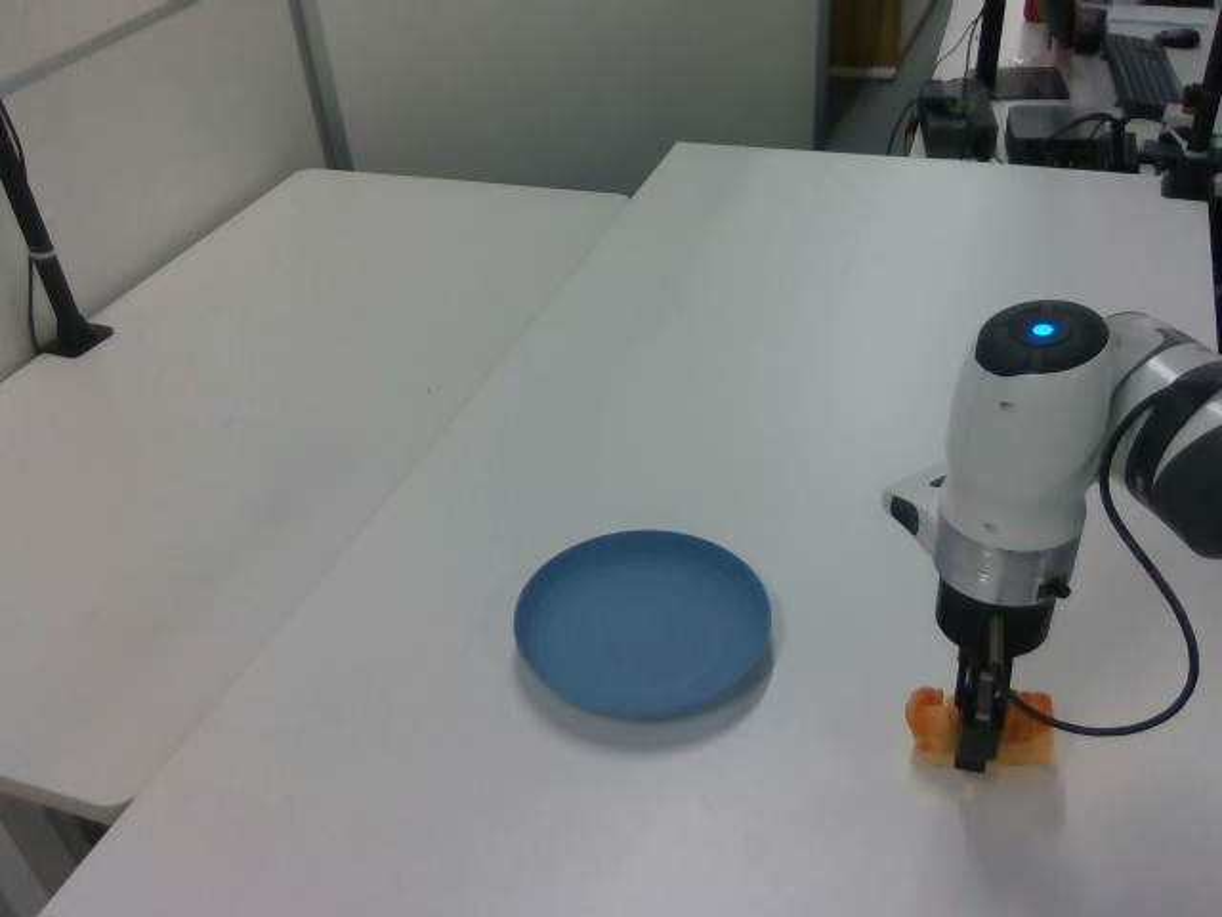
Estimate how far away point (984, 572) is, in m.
0.72
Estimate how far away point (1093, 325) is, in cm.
65.0
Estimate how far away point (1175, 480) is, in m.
0.65
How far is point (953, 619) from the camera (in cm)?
76.9
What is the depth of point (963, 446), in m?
0.69
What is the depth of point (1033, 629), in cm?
75.4
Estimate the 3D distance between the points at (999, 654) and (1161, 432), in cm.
18.6
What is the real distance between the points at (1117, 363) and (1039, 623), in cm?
18.3
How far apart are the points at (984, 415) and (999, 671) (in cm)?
20.5
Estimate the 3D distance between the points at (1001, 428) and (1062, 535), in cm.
9.2
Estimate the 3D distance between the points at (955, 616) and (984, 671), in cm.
4.5
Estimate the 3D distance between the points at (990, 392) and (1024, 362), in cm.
2.5
